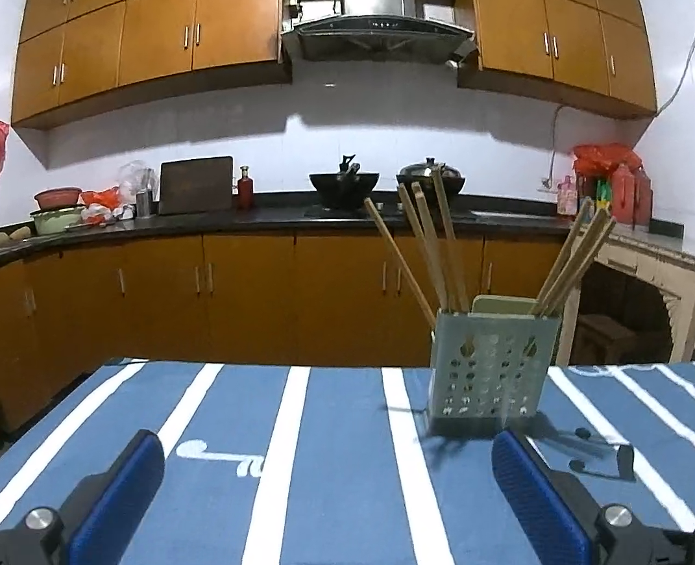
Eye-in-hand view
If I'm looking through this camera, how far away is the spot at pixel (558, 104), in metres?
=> 1.958 metres
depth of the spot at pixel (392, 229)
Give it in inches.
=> 61.3 inches
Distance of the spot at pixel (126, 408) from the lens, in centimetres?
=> 43.3 centimetres
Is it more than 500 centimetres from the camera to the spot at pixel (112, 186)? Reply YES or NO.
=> NO
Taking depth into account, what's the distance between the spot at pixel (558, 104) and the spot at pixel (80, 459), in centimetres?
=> 257.3 centimetres
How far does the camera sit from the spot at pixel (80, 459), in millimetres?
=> 322 millimetres
